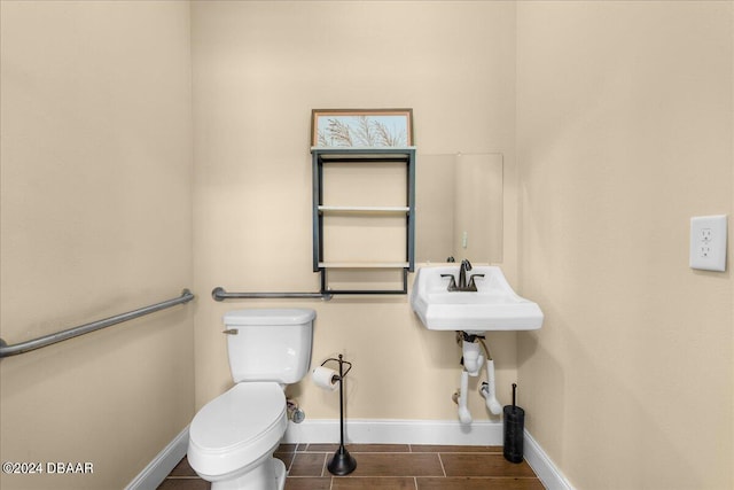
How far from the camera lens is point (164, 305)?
1.43 meters

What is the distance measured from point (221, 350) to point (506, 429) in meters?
1.57

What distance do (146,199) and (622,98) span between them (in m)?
1.85

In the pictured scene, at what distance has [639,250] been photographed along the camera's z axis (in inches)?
37.2

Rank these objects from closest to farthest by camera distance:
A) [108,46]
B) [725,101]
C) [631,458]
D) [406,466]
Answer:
[725,101]
[631,458]
[108,46]
[406,466]

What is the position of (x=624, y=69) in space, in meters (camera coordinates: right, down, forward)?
(0.81, -0.55, 1.00)

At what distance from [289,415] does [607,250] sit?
1.61 m

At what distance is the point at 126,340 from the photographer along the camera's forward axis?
1284 mm

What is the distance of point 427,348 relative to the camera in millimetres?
1733

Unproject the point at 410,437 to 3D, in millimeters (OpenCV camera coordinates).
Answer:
(234, 1050, 1723)

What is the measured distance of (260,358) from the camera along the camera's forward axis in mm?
1554

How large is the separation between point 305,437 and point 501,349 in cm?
118

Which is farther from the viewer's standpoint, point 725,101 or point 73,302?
point 73,302

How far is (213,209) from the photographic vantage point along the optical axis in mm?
1737

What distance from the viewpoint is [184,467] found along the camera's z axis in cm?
157

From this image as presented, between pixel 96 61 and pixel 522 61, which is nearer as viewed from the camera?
pixel 96 61

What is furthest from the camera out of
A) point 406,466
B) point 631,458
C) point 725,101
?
point 406,466

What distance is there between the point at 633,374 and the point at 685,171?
604 mm

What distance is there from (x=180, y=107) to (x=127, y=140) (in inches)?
17.6

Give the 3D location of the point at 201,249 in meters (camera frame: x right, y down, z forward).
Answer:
(-0.92, 0.03, 1.75)

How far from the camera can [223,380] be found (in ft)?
5.79

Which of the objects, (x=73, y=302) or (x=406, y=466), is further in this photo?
(x=406, y=466)

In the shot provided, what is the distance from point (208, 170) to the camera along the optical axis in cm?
174
